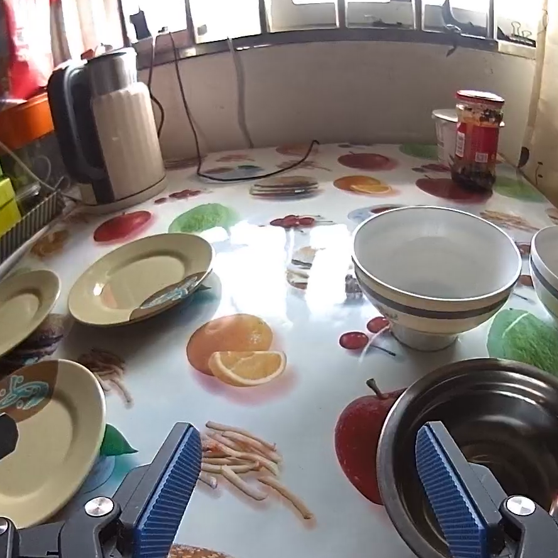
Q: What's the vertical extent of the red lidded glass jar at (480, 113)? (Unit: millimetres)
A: It's 132 millimetres tall.
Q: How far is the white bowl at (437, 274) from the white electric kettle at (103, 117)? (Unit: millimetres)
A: Somewhere around 473 millimetres.
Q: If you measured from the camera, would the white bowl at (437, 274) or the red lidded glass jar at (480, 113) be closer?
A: The white bowl is the nearer one.
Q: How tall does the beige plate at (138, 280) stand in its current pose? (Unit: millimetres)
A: Its top is 16 millimetres up.
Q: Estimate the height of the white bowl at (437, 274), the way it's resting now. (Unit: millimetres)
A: It stands 70 millimetres high.
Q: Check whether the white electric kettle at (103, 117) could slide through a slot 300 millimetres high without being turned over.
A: Yes
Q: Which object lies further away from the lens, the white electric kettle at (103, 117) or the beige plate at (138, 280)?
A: Probably the white electric kettle.
